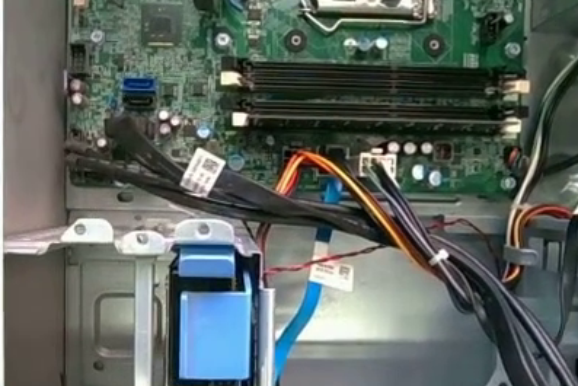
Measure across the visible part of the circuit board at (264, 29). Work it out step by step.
Physical span: about 24.2 cm
Opposite edges: (70, 26), (523, 33)
Span in pixels = sqrt((523 - 70)^2 + (33 - 26)^2) = 453 px
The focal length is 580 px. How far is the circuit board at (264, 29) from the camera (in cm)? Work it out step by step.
Distance from the camera = focal length * physical span / span in pixels = 580 * 24.2 / 453 = 31.0 cm
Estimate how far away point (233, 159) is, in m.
0.304
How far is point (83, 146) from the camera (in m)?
0.278
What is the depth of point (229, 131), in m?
0.306
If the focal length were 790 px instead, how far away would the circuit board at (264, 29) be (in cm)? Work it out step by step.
Distance from the camera = focal length * physical span / span in pixels = 790 * 24.2 / 453 = 42.2 cm
